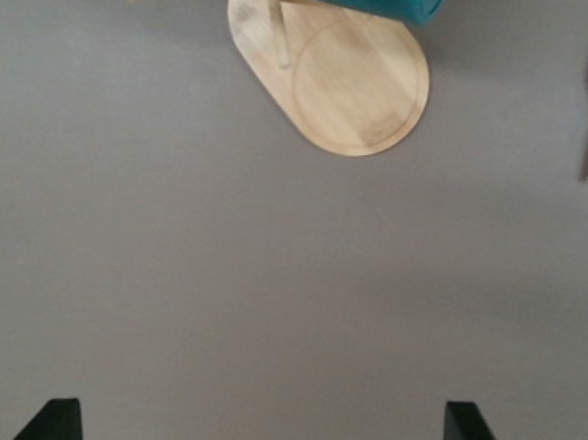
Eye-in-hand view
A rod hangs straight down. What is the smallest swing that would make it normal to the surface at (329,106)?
0 deg
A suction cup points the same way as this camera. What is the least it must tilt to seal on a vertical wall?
81 deg
